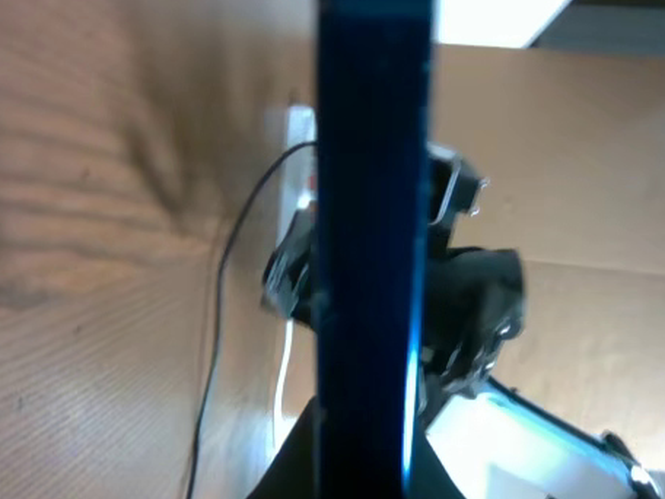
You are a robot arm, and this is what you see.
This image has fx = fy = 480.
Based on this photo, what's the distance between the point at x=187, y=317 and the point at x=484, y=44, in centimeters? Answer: 79.5 cm
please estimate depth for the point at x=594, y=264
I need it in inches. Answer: 35.3 in
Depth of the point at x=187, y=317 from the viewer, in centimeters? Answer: 33.5 cm
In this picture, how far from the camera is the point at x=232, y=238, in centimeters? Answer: 41.2 cm
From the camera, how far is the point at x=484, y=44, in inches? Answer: 34.5 in
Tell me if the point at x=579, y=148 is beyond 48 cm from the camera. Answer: yes
